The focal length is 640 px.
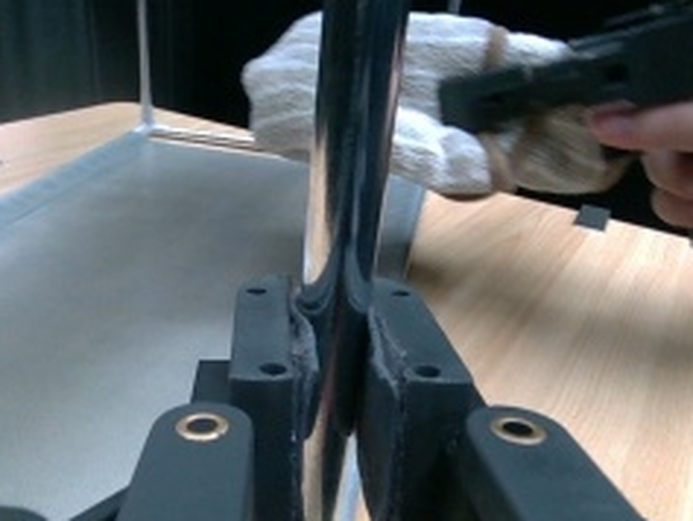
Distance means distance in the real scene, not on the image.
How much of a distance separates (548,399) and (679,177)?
0.364 feet

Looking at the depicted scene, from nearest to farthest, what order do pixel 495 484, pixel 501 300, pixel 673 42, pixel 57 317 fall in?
pixel 495 484
pixel 673 42
pixel 57 317
pixel 501 300

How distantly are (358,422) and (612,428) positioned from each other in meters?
0.217

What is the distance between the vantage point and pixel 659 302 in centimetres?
39.3

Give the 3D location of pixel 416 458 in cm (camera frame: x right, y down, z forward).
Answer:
(0.8, 2.4, 7.9)

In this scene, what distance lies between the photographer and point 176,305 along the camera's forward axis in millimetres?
316

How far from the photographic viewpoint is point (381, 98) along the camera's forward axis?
0.081 metres

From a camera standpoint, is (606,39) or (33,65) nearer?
(606,39)

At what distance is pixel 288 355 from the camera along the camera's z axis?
83 mm

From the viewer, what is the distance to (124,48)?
1.405m

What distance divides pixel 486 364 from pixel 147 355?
6.21 inches

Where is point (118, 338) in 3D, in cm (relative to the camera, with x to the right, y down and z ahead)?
(-10.6, 3.6, 28.4)

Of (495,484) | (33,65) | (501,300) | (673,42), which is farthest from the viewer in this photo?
(33,65)

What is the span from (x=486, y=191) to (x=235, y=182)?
24.7 cm

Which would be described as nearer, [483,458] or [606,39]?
[483,458]

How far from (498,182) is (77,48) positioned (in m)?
2.171

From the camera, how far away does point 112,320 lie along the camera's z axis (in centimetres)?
29.7

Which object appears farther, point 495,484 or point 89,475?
point 89,475

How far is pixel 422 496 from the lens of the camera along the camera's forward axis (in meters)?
0.080

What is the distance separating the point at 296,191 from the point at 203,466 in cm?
44.0

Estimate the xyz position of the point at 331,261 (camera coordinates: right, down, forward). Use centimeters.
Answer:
(-0.2, 0.0, 8.8)

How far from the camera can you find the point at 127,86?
1438 millimetres

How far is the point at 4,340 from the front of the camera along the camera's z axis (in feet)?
0.884
